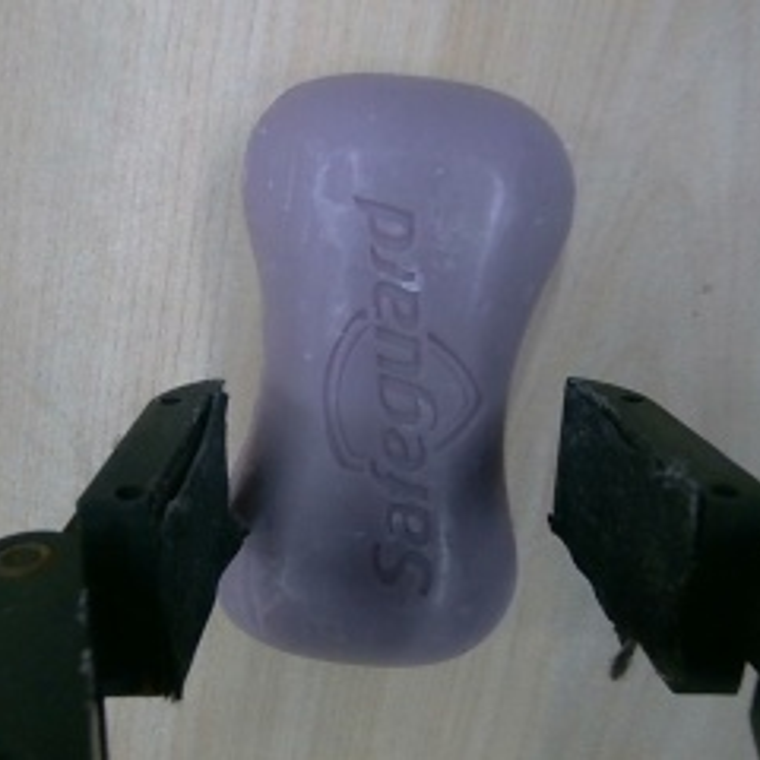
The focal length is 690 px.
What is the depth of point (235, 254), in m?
0.127
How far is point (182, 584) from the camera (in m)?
0.074
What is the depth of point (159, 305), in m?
0.128
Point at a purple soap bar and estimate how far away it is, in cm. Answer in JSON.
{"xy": [410, 172], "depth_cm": 9.6}
